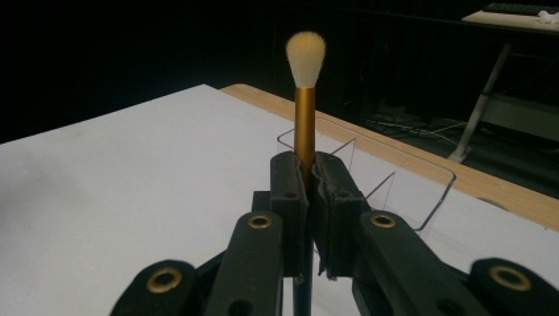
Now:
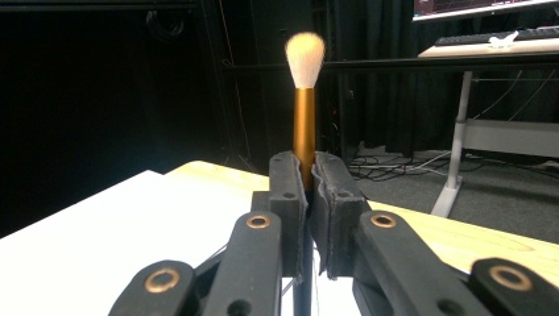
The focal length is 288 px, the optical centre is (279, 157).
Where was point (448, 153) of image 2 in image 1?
[464, 124]
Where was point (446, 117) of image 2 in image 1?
[473, 88]
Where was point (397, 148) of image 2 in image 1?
[416, 110]
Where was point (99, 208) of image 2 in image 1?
[171, 107]
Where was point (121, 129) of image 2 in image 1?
[163, 46]
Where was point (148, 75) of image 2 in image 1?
out of view
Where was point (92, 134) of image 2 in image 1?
[137, 47]
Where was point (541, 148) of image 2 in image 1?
[555, 132]
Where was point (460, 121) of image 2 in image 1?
[485, 94]
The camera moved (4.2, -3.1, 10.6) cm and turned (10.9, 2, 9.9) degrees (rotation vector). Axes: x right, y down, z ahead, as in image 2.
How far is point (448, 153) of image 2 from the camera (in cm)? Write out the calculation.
Same point in image 1: (464, 124)
Lens distortion: small
Without the rotation = (464, 124) rotated by (-10.9, -2, -9.9) degrees = (444, 149)
Parallax in x = 444 - 448 = -4 px, too small to triangulate
Depth ~ 181.4 cm
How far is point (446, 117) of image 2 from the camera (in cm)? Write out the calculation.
Same point in image 1: (473, 88)
Lens distortion: small
Without the rotation = (473, 88) rotated by (-10.9, -2, -9.9) degrees = (443, 115)
Parallax in x = 443 - 446 = -3 px, too small to triangulate
Depth ~ 181.4 cm
